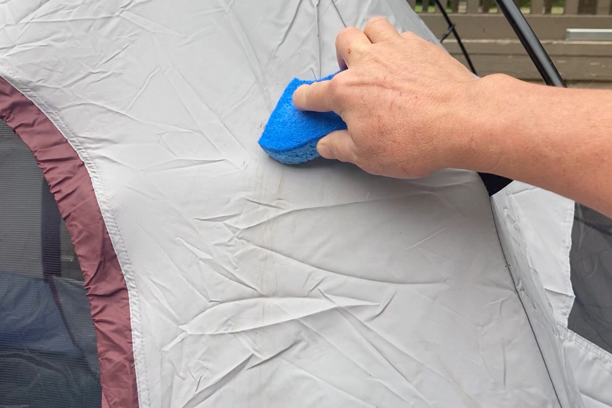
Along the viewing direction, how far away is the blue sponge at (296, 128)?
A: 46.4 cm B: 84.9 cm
A
